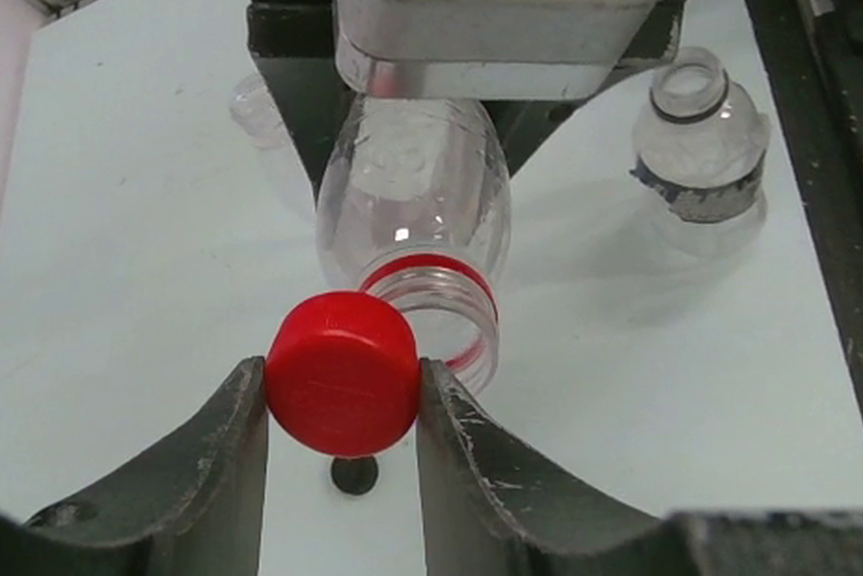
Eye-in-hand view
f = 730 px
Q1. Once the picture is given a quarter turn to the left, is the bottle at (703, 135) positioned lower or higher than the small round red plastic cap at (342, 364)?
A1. higher

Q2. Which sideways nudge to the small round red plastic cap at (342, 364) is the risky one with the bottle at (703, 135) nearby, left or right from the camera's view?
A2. right

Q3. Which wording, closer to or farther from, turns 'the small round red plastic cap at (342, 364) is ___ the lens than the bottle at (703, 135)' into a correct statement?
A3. closer to

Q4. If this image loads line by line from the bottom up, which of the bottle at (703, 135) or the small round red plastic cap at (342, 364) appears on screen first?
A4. the small round red plastic cap

